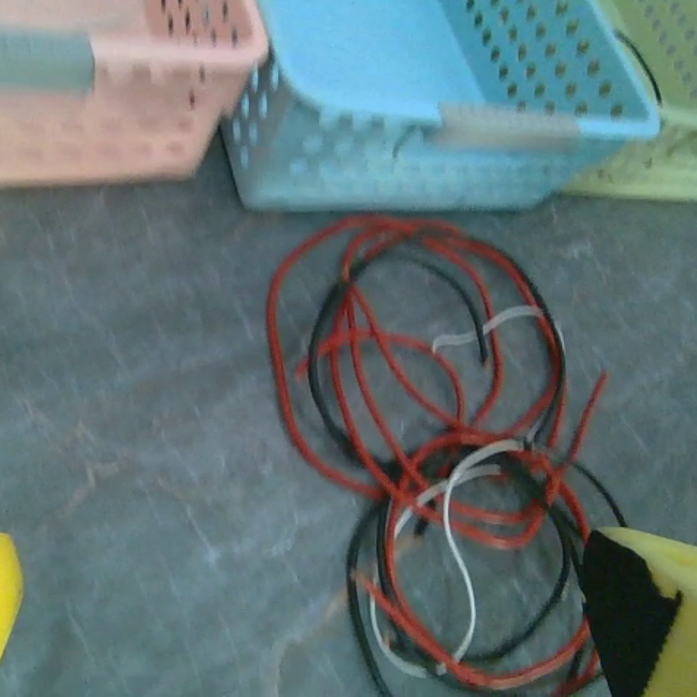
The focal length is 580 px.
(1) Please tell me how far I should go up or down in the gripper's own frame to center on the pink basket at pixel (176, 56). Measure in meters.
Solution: The up/down move of the end effector in its own frame that lines it up with the pink basket at pixel (176, 56) is 0.076 m up.
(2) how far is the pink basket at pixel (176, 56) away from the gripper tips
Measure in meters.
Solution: It's 0.165 m.
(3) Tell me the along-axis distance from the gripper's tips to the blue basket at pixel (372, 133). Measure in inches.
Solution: 6.9 in in the pointing direction.
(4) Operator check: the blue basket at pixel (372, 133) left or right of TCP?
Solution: The blue basket at pixel (372, 133)? right.
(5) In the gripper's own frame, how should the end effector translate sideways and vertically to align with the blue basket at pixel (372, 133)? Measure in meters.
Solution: The gripper should go 0.030 m right and 0.049 m up.
